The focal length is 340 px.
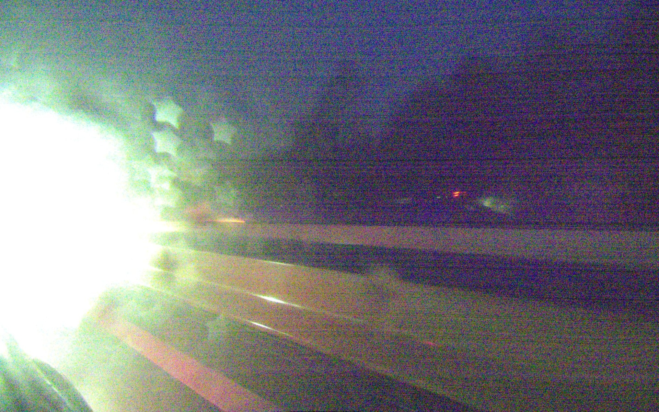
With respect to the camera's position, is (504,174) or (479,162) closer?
(504,174)

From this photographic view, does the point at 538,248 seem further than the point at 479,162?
No

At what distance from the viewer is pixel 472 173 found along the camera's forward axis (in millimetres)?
35436

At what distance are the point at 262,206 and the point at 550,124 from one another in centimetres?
4088

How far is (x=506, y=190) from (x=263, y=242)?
2859 cm

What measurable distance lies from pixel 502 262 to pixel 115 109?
4278 mm

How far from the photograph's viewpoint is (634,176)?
28294mm

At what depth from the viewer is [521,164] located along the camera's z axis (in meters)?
28.5

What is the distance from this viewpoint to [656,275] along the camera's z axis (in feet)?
10.8

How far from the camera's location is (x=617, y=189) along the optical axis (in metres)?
25.6

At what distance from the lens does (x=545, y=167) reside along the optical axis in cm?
2579

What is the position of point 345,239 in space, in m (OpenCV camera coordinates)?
(0.35, 0.57, 5.86)

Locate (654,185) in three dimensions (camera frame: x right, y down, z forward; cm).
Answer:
(2282, -131, 2365)

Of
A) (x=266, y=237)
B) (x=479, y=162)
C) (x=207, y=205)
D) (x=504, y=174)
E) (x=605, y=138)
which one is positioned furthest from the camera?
(x=207, y=205)

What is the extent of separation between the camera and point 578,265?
3.72 m

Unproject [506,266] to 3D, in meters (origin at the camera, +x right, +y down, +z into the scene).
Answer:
(2.21, 0.73, 4.14)

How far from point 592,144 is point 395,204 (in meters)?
15.9

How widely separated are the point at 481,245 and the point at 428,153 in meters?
33.5

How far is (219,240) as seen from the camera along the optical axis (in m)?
8.44

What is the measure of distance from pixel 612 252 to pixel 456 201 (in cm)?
3028

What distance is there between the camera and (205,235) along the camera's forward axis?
8.87 metres

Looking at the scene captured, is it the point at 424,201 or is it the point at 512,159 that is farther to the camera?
the point at 424,201

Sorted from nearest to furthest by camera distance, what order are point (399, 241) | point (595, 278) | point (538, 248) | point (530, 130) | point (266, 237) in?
point (595, 278), point (538, 248), point (399, 241), point (266, 237), point (530, 130)
